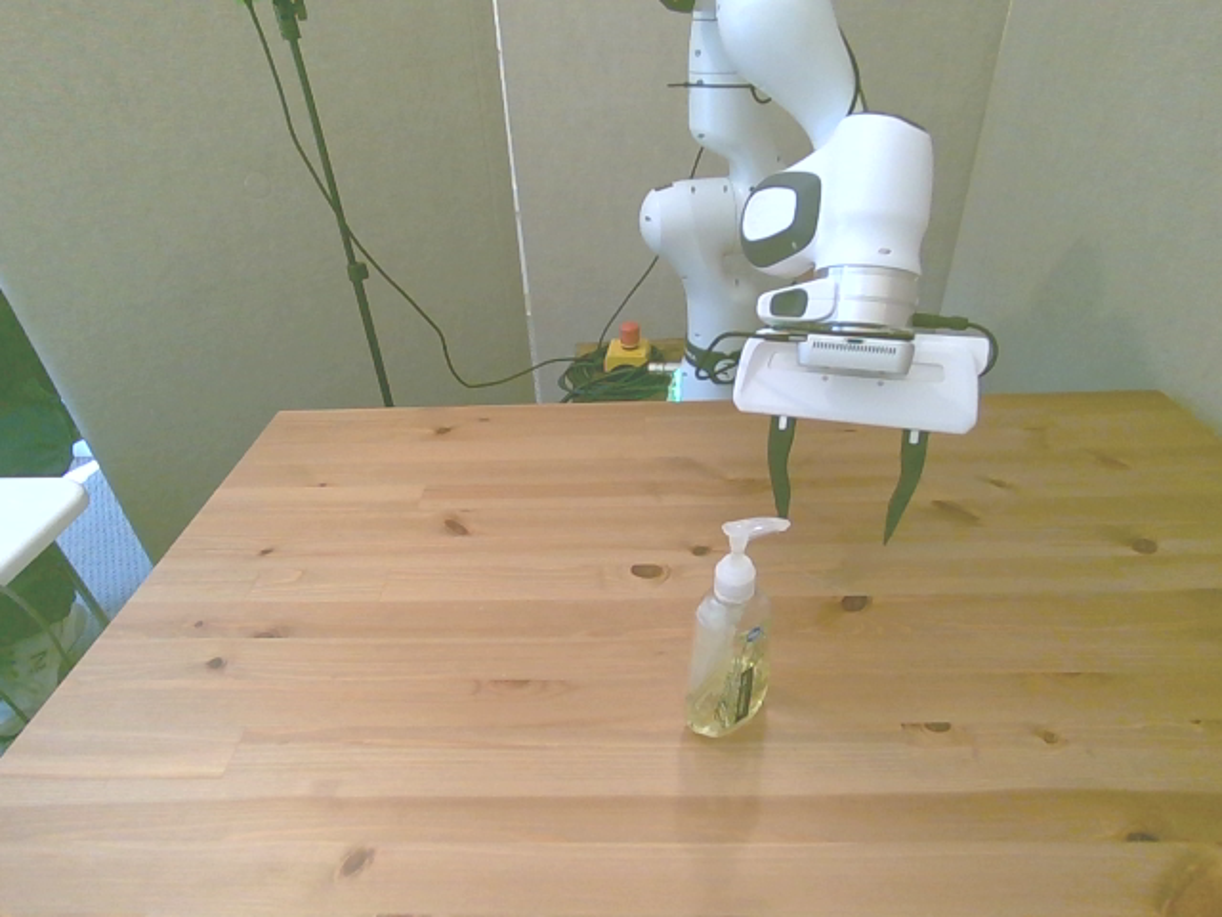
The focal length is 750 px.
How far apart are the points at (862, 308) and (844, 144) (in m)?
0.137
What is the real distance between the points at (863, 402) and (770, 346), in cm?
9.1
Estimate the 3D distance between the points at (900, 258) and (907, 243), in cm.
1.6
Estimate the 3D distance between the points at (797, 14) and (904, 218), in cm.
25.3
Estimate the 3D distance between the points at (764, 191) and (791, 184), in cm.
3.3
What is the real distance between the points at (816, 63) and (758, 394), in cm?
34.0
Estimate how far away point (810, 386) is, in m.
0.636
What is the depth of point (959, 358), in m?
0.595
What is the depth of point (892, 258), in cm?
59.2
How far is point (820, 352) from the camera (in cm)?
63.5
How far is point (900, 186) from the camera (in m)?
0.586
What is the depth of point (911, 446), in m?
0.616
